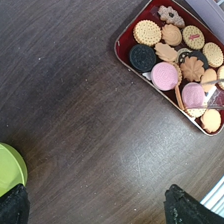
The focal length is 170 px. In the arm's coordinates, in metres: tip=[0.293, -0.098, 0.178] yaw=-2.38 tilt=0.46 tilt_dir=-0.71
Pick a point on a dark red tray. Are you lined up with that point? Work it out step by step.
Dark red tray: pixel (121, 41)
Going straight down, the gripper lands at: (101, 147)
Error right in the picture ≈ 0.030 m
Error up in the picture ≈ 0.168 m
Picture right, in the arm's axes = (cos(yaw), sin(yaw)) = (cos(-2.38), sin(-2.38)) = (-0.724, -0.690)
Picture up, in the arm's axes = (-sin(yaw), cos(yaw)) = (0.690, -0.724)
Move = error right · picture right + error up · picture up = 0.030 · (-0.724, -0.690) + 0.168 · (0.690, -0.724) = (0.094, -0.142) m
New position = tip + move = (0.293, -0.098) + (0.094, -0.142) = (0.387, -0.240) m
Distance to move = √(0.094² + (-0.142)²) = 0.170 m
Lined up (within 0.02 m)? 0.170 ≥ 0.02, so no
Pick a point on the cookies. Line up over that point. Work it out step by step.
Cookies: pixel (165, 50)
Going straight down, the gripper lands at: (101, 147)
Error right in the picture ≈ 0.100 m
Error up in the picture ≈ 0.153 m
Picture right, in the arm's axes = (cos(yaw), sin(yaw)) = (cos(-2.38), sin(-2.38)) = (-0.724, -0.690)
Picture up, in the arm's axes = (-sin(yaw), cos(yaw)) = (0.690, -0.724)
Move = error right · picture right + error up · picture up = 0.100 · (-0.724, -0.690) + 0.153 · (0.690, -0.724) = (0.033, -0.180) m
New position = tip + move = (0.293, -0.098) + (0.033, -0.180) = (0.326, -0.278) m
Distance to move = √(0.033² + (-0.180)²) = 0.183 m
Lined up already (within 0.02 m)? 0.183 ≥ 0.02, so no
